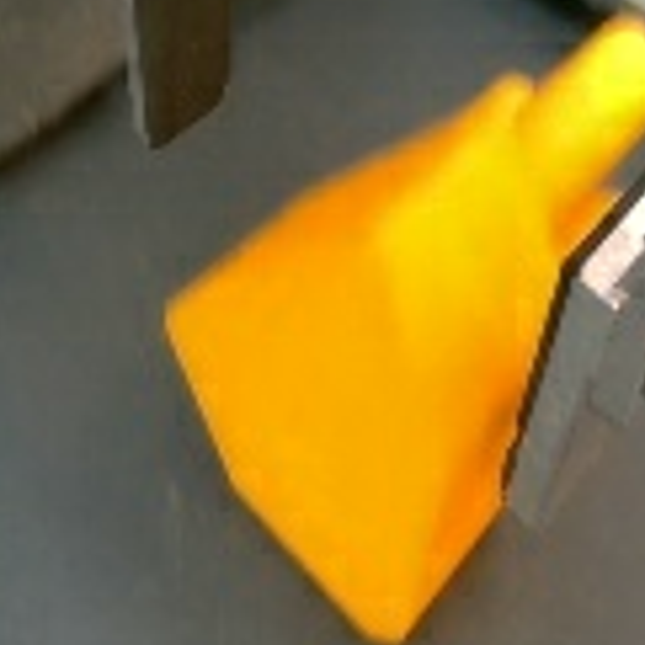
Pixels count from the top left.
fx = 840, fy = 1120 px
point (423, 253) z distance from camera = 12.9 cm
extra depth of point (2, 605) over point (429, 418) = 3.6 cm
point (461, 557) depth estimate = 15.8 cm
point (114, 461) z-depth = 18.2 cm
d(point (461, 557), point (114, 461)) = 7.7 cm
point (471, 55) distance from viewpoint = 26.2 cm
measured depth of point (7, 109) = 22.0 cm
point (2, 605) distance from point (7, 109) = 10.3 cm
